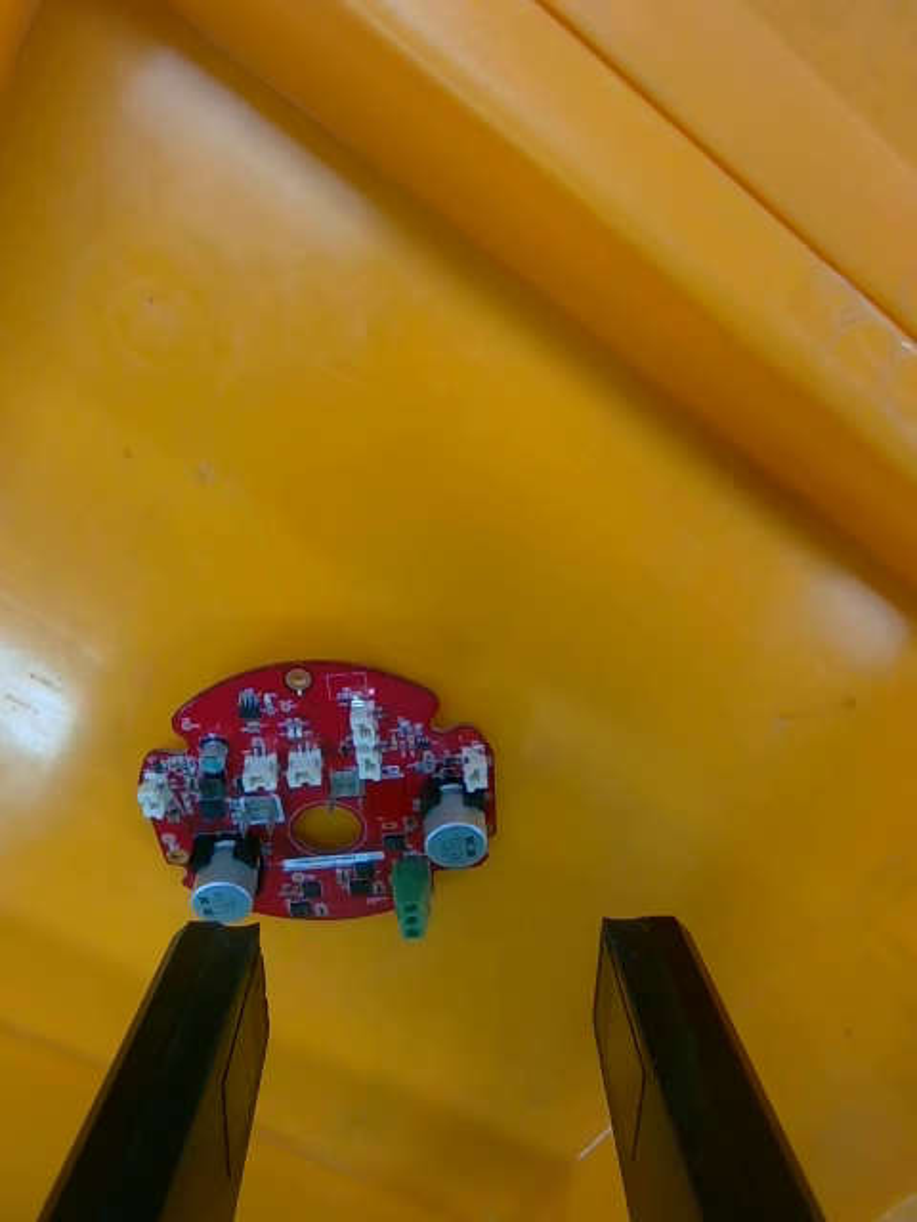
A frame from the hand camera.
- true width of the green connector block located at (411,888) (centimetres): 1.0
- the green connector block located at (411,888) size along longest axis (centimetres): 2.2
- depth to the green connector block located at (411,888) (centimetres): 20.4
